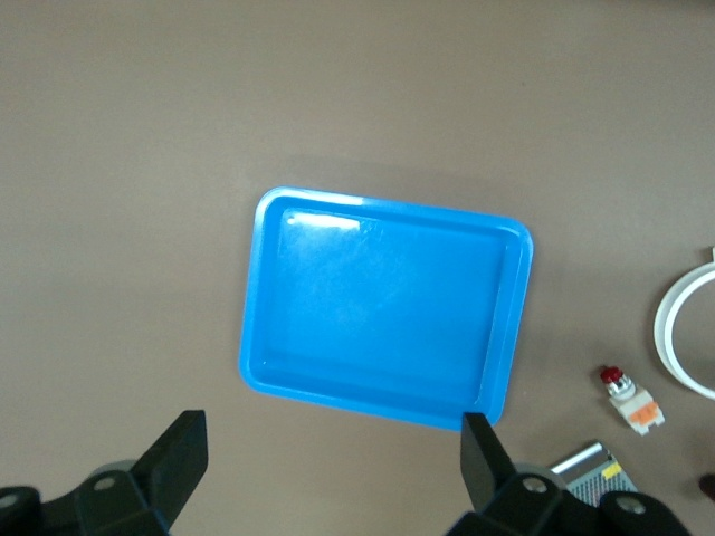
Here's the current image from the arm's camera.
distance camera the spot at 368,286
Tell me briefly. I'd say 55.0 centimetres.
Find the tray and give the pixel. 257,336
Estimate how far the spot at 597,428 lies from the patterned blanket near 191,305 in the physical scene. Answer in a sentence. I don't see the patterned blanket anywhere in the frame.
